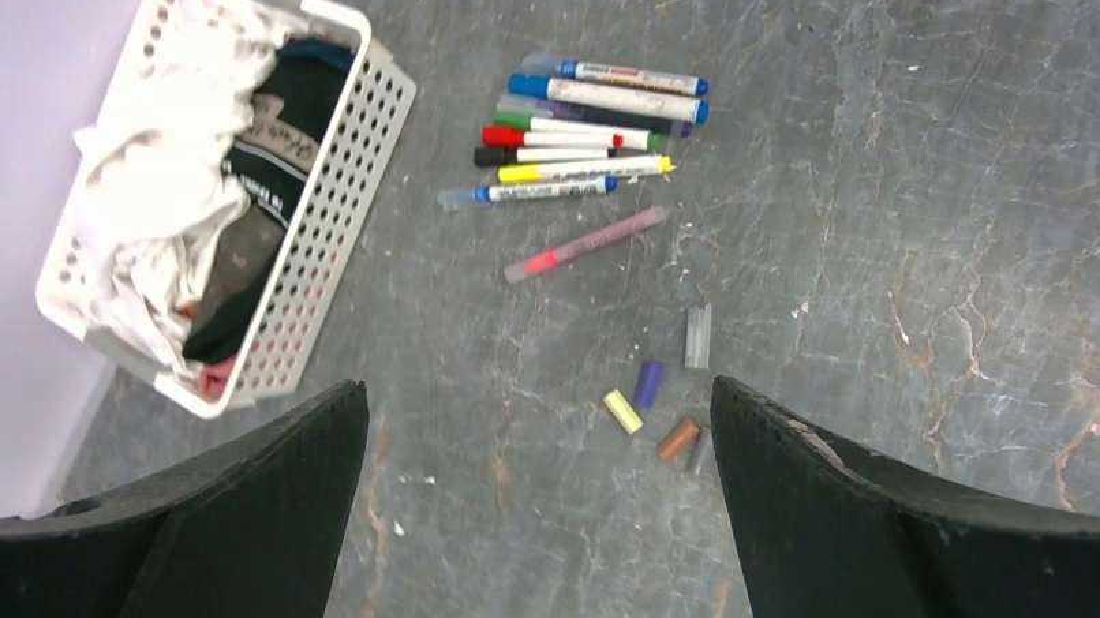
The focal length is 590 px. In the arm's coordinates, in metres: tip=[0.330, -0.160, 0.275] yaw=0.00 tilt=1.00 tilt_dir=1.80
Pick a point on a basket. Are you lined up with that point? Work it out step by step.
Basket: at (380, 89)
Spot straight below the gripper: (666, 371)
Gap right in the image ~ -0.191 m
Gap up in the image ~ 0.201 m
Image right, in the arm's axes = (cos(yaw), sin(yaw)) = (cos(0.00), sin(0.00)) = (1.000, 0.000)
Image up, in the arm's axes = (-sin(yaw), cos(yaw)) = (0.000, 1.000)
Move = gap right * image right + gap up * image up = -0.191 * (1.000, 0.000) + 0.201 * (0.000, 1.000) = (-0.191, 0.201) m
New position = tip + move = (0.330, -0.160) + (-0.191, 0.201) = (0.139, 0.041) m
Distance to move = sqrt((-0.191)**2 + 0.201**2) = 0.277 m
Lined up (within 0.02 m)? 0.277 >= 0.02, so no
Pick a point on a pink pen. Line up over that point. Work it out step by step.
Pink pen: at (648, 217)
Spot straight below the gripper: (666, 371)
Gap right in the image ~ -0.009 m
Gap up in the image ~ 0.104 m
Image right, in the arm's axes = (cos(yaw), sin(yaw)) = (cos(0.00), sin(0.00)) = (1.000, 0.000)
Image up, in the arm's axes = (-sin(yaw), cos(yaw)) = (0.000, 1.000)
Move = gap right * image right + gap up * image up = -0.009 * (1.000, 0.000) + 0.104 * (0.000, 1.000) = (-0.009, 0.104) m
New position = tip + move = (0.330, -0.160) + (-0.009, 0.104) = (0.321, -0.056) m
Distance to move = sqrt((-0.009)**2 + 0.104**2) = 0.104 m
Lined up to begin with (within 0.02 m)? 0.104 >= 0.02, so no
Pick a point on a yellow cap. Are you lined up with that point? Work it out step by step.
Yellow cap: at (617, 403)
Spot straight below the gripper: (666, 371)
Gap right in the image ~ -0.032 m
Gap up in the image ~ -0.021 m
Image right, in the arm's axes = (cos(yaw), sin(yaw)) = (cos(0.00), sin(0.00)) = (1.000, 0.000)
Image up, in the arm's axes = (-sin(yaw), cos(yaw)) = (0.000, 1.000)
Move = gap right * image right + gap up * image up = -0.032 * (1.000, 0.000) + (-0.021) * (0.000, 1.000) = (-0.032, -0.021) m
New position = tip + move = (0.330, -0.160) + (-0.032, -0.021) = (0.298, -0.181) m
Distance to move = sqrt((-0.032)**2 + (-0.021)**2) = 0.038 m
Lined up (within 0.02 m)? 0.038 >= 0.02, so no
